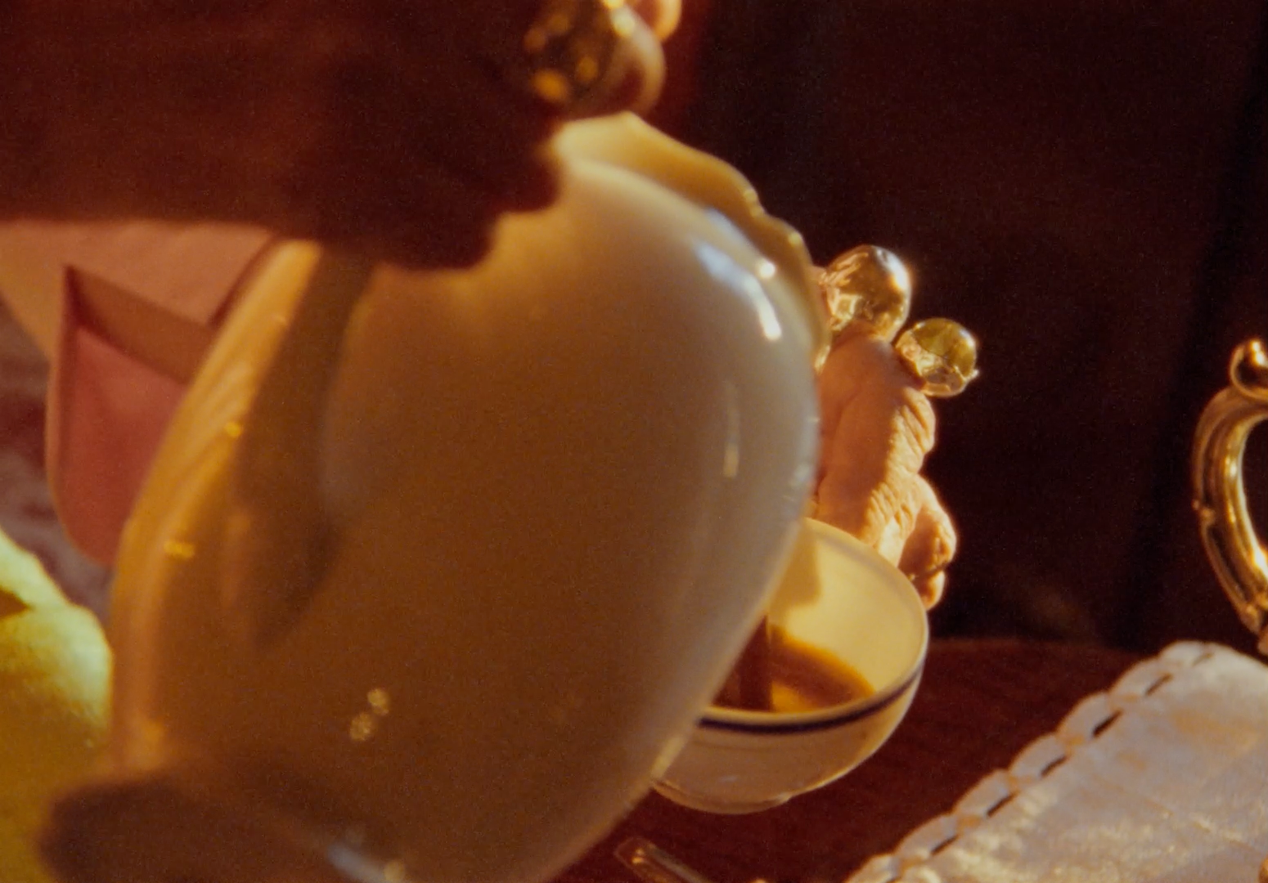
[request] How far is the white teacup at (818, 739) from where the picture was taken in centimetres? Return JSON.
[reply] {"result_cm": 55.5}
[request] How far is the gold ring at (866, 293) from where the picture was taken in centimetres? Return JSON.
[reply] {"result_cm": 65.4}
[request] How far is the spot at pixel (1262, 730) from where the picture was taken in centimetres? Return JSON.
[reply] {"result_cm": 76.6}
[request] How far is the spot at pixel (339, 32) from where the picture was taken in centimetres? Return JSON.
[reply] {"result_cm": 38.2}
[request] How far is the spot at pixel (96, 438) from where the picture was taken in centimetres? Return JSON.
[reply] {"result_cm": 77.8}
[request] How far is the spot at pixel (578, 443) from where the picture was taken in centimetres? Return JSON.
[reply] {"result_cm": 39.9}
